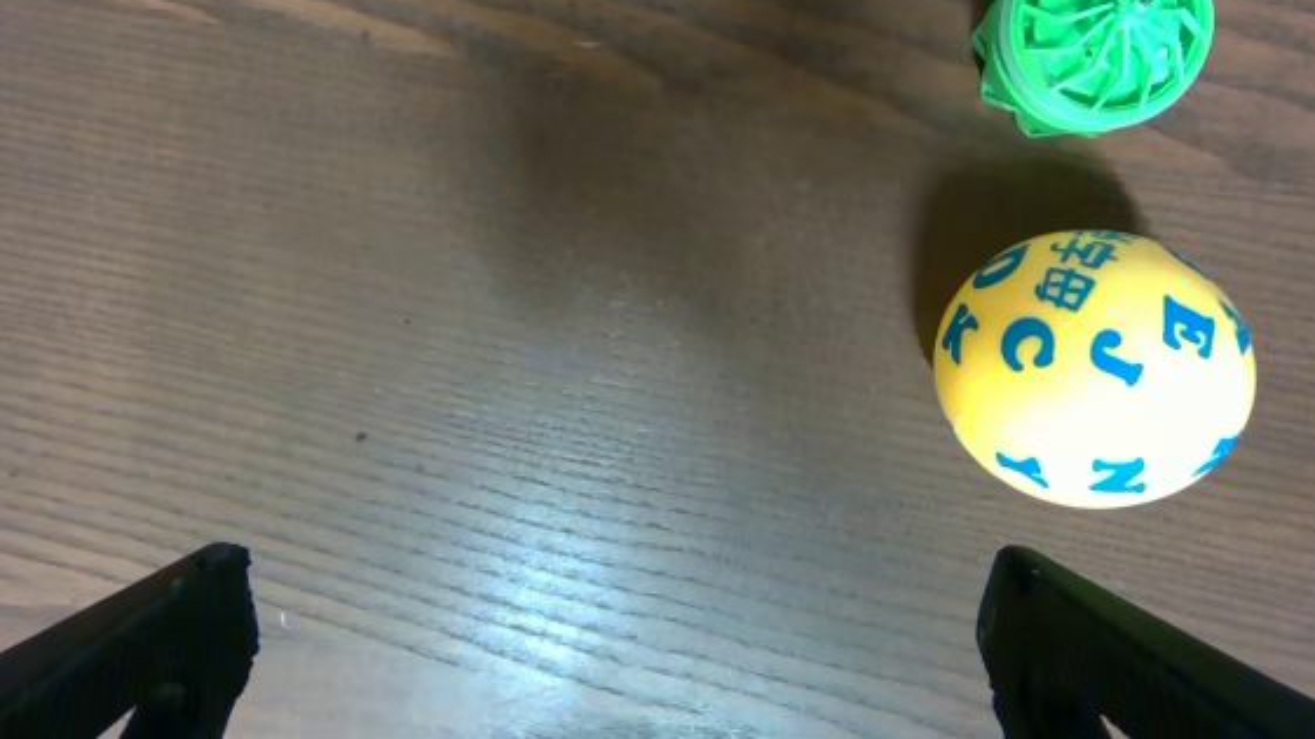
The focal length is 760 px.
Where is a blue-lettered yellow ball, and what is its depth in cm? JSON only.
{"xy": [1093, 343], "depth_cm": 15.7}
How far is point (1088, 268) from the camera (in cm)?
16.4
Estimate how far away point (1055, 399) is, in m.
0.161
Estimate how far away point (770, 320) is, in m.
0.222
